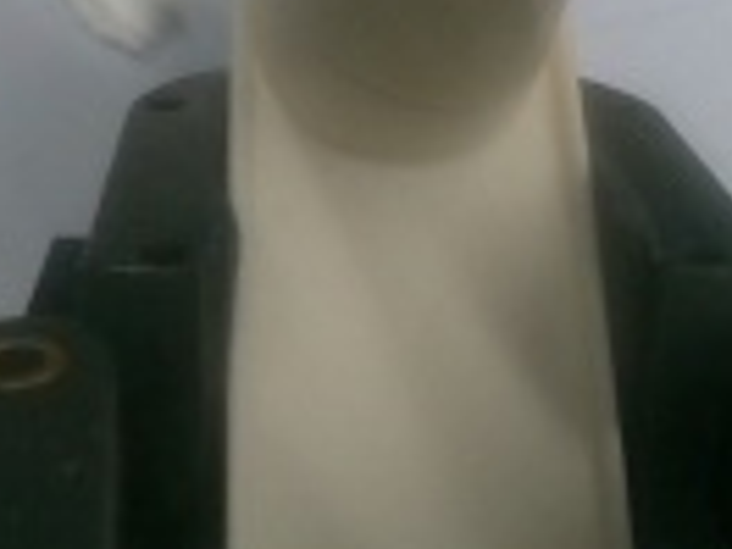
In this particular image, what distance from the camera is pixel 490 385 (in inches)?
3.34

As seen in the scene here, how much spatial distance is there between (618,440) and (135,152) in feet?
0.137

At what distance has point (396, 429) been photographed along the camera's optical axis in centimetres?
8.3

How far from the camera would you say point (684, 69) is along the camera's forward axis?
8.76 inches

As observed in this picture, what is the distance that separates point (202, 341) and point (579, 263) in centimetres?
2.9

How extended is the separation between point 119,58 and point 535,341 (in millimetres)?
102

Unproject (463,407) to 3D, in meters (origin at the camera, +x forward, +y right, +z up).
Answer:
(0.084, 0.006, -0.009)

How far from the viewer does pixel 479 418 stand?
0.084 meters

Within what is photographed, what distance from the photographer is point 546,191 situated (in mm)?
93

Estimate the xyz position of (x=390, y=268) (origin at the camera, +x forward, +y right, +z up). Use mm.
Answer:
(89, 2, 1)

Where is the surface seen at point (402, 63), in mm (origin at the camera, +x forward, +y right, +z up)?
(89, 3, 16)

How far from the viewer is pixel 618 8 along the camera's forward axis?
8.73 inches

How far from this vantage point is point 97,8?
0.562ft

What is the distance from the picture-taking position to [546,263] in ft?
0.295

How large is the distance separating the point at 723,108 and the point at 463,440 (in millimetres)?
157

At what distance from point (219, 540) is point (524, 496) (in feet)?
0.067

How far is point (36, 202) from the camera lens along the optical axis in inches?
6.13

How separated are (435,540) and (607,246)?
1.00 inches
